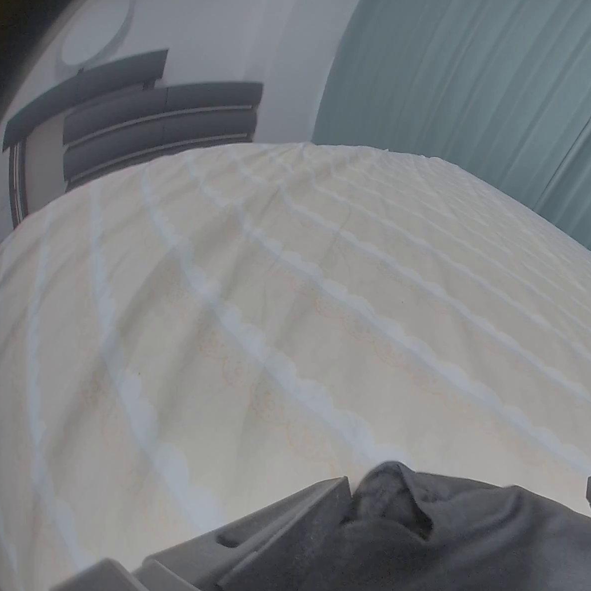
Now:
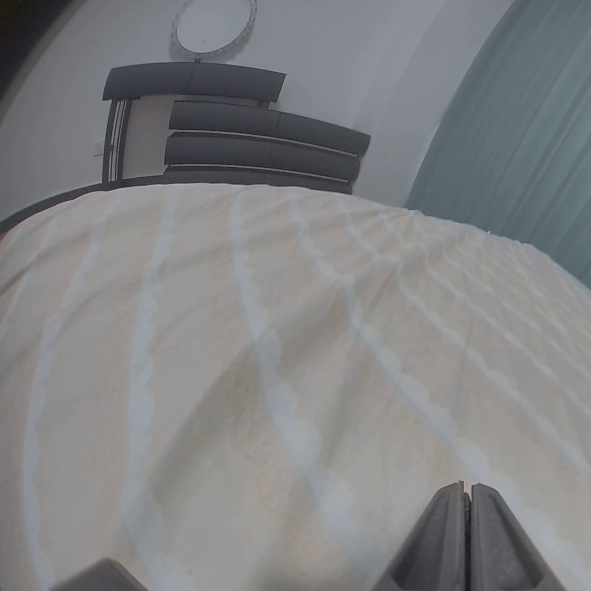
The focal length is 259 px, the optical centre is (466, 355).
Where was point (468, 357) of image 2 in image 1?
[340, 235]
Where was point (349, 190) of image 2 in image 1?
[250, 140]
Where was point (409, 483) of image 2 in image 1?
[282, 303]
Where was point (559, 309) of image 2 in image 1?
[452, 203]
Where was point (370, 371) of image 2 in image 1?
[258, 251]
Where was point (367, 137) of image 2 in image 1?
[259, 85]
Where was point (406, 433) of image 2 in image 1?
[283, 279]
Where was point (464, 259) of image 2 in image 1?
[353, 174]
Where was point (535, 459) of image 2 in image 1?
[393, 290]
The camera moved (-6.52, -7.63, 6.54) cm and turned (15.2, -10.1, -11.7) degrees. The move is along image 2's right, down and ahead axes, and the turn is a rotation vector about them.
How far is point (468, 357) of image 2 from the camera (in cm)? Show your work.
Same point in image 1: (340, 235)
Lens distortion: too large to triangulate
Depth by eye ~ 22.0 cm
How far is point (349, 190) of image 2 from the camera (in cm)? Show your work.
Same point in image 1: (250, 140)
Lens distortion: too large to triangulate
Depth by eye ~ 148.7 cm
